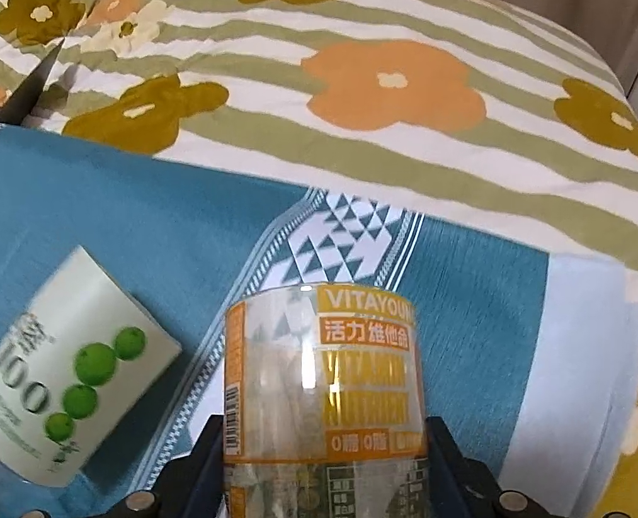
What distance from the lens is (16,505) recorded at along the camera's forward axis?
12.2 centimetres

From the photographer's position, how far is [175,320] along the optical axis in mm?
171

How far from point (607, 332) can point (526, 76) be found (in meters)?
0.62

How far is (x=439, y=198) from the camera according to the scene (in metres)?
0.42

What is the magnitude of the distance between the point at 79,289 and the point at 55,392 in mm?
37

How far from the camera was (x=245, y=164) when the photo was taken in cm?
46.4

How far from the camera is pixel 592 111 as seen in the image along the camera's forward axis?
51.9 cm

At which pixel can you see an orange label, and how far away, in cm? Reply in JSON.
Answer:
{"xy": [325, 433], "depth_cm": 7.9}

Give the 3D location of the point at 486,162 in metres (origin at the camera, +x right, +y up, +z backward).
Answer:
(0.210, 0.129, -0.450)

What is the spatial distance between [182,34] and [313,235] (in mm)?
748

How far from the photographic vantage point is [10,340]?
0.11m

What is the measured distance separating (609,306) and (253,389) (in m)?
0.16

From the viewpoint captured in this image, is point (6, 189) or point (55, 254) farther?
point (6, 189)

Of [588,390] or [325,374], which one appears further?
[588,390]

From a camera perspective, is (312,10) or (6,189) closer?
(6,189)

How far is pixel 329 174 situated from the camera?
0.45 metres

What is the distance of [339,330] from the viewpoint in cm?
9.0

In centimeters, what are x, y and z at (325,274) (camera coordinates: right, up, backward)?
(0.3, -0.7, -18.0)

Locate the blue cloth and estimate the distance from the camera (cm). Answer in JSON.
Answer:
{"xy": [170, 226], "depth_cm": 20.1}
